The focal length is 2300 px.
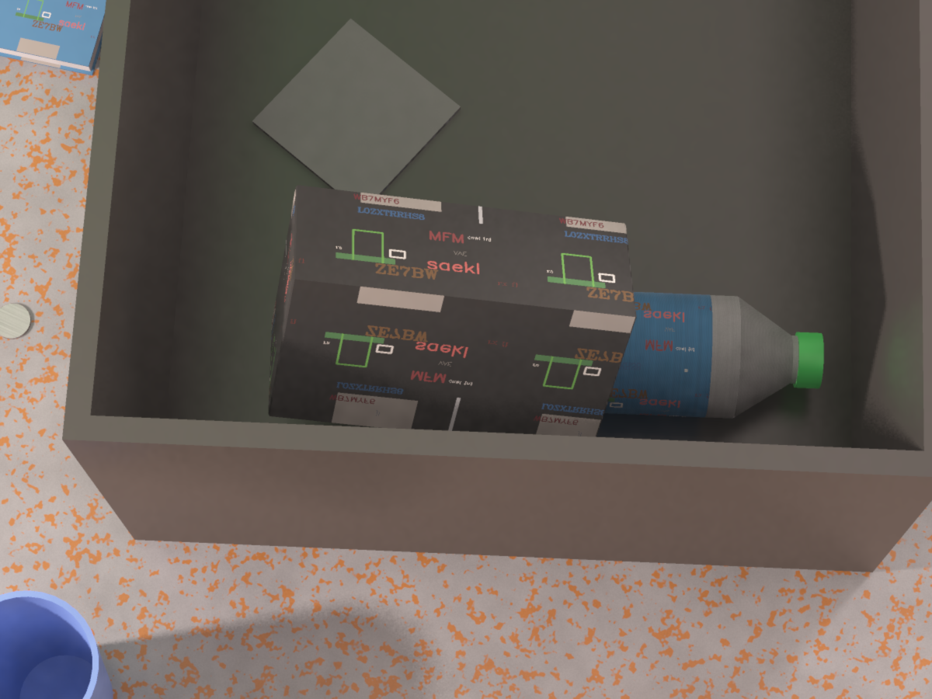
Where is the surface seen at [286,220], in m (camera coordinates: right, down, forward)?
(-0.102, -0.073, 1.296)

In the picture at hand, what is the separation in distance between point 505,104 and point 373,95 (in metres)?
0.075

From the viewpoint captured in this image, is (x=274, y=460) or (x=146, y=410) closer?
(x=274, y=460)

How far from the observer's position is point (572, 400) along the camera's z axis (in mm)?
1133

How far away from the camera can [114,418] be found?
3.411ft

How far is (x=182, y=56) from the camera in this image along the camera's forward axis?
1270mm

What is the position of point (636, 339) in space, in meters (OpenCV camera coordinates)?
(0.090, -0.006, 1.205)

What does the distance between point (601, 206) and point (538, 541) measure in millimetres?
208

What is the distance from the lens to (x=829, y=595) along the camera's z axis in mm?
1235

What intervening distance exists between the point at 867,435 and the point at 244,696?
0.357 metres

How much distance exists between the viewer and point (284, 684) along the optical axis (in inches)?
48.20

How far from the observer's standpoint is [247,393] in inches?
49.91

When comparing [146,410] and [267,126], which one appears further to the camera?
[267,126]

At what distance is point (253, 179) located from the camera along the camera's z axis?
130.4cm

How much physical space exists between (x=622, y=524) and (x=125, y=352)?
0.859 feet

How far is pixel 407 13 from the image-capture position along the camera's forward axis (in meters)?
1.332

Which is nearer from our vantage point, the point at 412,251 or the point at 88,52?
the point at 412,251
